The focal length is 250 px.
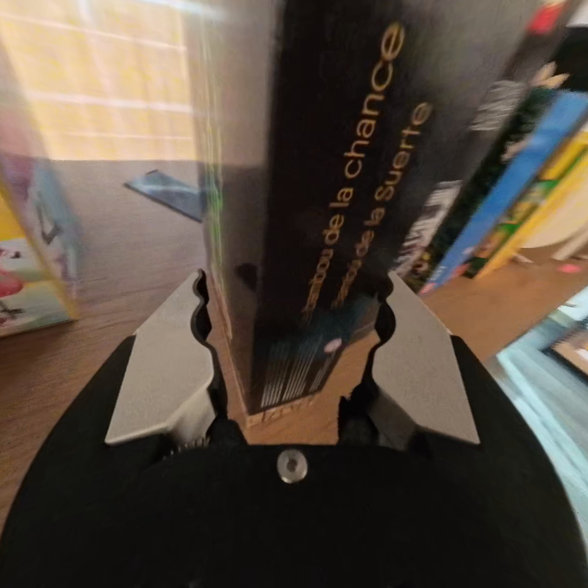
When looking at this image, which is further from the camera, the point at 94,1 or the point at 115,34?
the point at 115,34

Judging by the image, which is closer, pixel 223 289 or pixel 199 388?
pixel 199 388

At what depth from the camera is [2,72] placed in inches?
7.67

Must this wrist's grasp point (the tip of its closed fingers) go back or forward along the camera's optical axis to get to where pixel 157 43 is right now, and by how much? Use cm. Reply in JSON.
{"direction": "forward", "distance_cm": 26.2}

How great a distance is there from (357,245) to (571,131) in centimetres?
29.8

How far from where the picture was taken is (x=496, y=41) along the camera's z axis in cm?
6.5

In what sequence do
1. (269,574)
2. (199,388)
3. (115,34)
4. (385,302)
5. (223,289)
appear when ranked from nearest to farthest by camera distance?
(269,574) < (199,388) < (385,302) < (223,289) < (115,34)

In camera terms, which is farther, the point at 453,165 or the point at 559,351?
the point at 559,351

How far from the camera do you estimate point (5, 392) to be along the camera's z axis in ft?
0.581

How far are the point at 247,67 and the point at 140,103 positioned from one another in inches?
21.84

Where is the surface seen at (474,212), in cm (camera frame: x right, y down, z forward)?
(17.8, -8.0, 24.4)

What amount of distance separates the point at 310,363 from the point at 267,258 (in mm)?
84

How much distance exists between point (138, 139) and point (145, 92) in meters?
0.079

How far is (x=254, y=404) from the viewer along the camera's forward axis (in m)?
0.160

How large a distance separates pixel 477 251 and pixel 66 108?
69.2cm

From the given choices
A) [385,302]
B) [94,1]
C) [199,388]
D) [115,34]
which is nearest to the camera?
[199,388]

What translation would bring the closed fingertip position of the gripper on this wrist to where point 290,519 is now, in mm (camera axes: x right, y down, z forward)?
(-1, 54, -109)

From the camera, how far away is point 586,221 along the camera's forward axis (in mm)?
388

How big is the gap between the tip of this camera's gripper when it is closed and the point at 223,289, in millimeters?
51

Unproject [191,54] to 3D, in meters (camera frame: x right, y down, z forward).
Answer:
(-0.056, -0.131, 0.135)

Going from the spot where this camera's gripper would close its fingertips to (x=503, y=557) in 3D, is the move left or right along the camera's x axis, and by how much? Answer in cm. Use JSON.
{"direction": "right", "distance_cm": 3.2}

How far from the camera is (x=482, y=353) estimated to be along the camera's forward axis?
283 millimetres

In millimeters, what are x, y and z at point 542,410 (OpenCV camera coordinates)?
(1649, 774, 1639)

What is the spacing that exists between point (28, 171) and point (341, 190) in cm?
26.3

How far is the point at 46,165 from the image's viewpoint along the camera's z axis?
249 millimetres

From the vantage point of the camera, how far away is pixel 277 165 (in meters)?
0.062

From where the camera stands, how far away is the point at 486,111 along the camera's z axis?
0.109m
